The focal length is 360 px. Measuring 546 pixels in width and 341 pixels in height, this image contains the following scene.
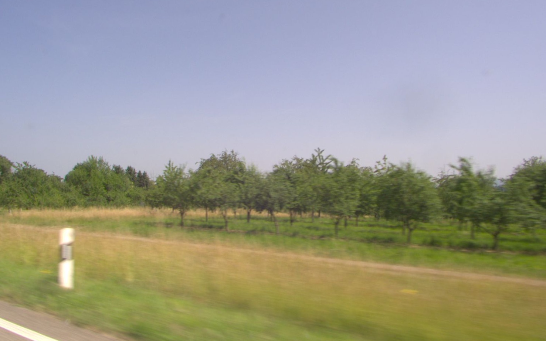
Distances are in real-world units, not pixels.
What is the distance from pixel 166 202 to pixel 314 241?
41.0 ft

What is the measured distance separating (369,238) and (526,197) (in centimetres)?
838

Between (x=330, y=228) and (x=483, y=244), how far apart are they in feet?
36.3

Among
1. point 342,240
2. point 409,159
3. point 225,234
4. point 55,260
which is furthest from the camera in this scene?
point 409,159

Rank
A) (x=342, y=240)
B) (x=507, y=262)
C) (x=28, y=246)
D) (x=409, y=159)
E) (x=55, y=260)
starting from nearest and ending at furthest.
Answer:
(x=55, y=260)
(x=28, y=246)
(x=507, y=262)
(x=342, y=240)
(x=409, y=159)

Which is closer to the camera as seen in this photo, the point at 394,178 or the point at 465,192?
the point at 394,178

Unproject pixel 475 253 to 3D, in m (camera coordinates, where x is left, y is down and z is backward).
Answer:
(-10.24, 4.03, -18.84)

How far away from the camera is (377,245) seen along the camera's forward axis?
1983cm

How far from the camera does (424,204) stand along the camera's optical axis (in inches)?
760

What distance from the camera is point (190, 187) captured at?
85.9 feet

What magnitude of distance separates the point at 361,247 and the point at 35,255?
49.7 feet

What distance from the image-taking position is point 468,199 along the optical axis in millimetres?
23305

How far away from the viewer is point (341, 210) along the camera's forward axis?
2116cm

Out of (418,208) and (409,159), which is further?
(409,159)

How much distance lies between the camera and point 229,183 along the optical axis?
25.4m

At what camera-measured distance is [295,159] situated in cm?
6956

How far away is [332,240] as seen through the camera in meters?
20.0

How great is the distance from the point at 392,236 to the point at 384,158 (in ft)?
69.6

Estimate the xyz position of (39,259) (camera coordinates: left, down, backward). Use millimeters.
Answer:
(5235, 1920, -7805)

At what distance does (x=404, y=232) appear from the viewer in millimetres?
25901

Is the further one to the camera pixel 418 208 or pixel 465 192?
pixel 465 192

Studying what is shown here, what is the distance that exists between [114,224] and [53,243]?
66.6 ft

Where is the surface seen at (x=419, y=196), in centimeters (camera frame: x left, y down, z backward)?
(-778, 134, -1982)
